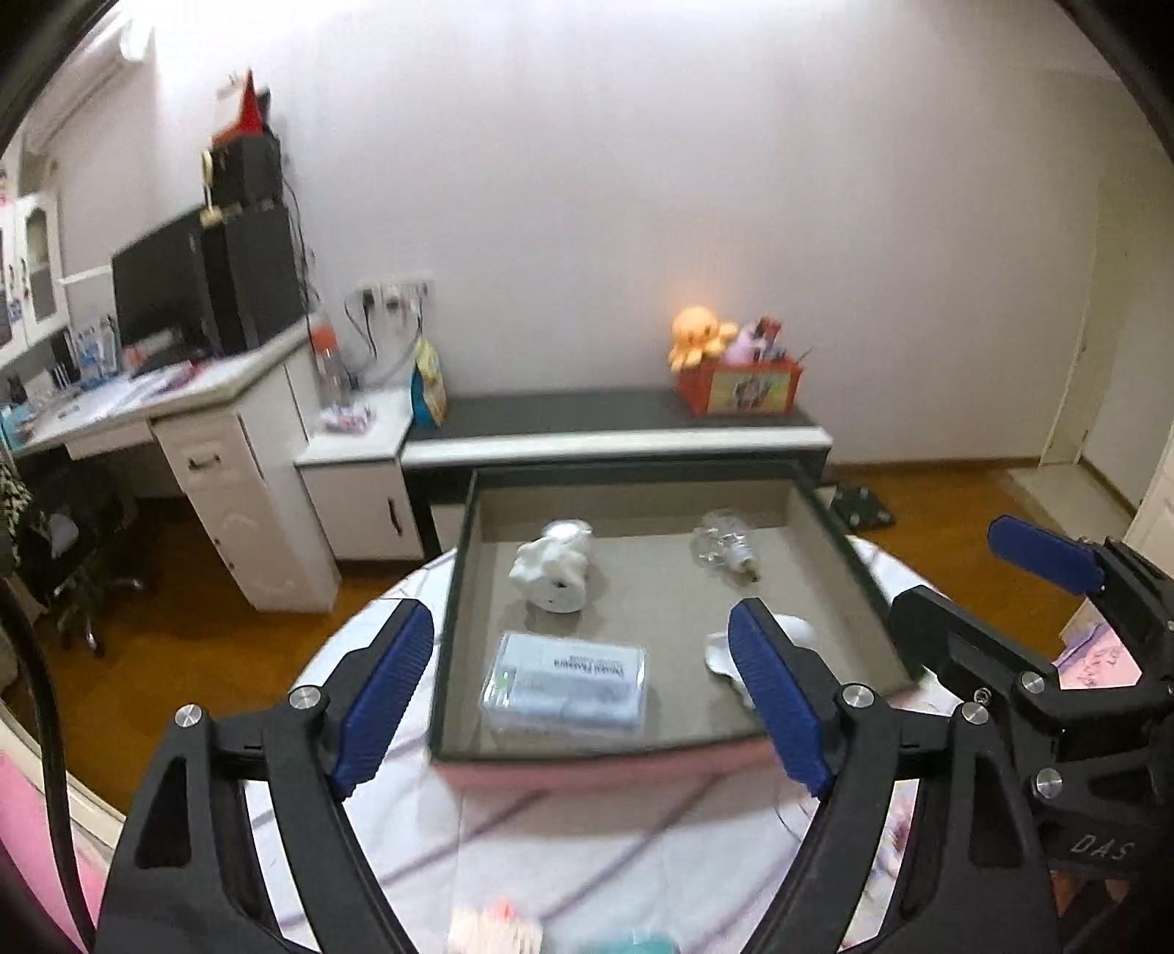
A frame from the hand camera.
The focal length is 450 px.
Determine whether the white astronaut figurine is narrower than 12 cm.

yep

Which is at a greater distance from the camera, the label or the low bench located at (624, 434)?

low bench

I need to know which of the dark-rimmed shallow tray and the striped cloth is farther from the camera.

dark-rimmed shallow tray

